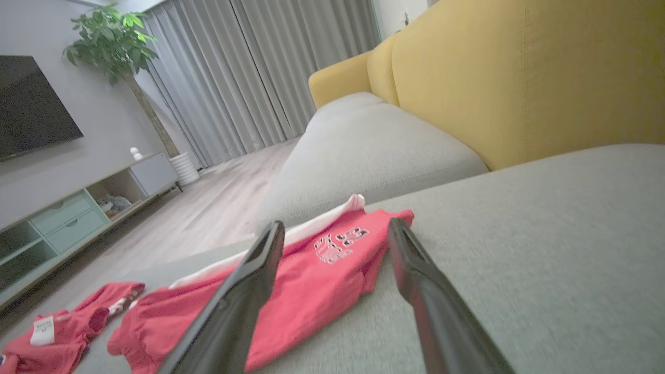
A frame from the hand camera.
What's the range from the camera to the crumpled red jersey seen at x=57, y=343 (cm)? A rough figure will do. Roughly 30 cm
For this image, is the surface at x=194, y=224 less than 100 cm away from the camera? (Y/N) N
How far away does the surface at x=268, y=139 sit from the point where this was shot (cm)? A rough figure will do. Roughly 363 cm
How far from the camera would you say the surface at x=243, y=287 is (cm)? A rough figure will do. Roughly 8 cm
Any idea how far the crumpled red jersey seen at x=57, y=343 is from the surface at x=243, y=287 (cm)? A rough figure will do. Roughly 42 cm
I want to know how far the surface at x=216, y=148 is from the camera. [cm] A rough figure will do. Roughly 369 cm
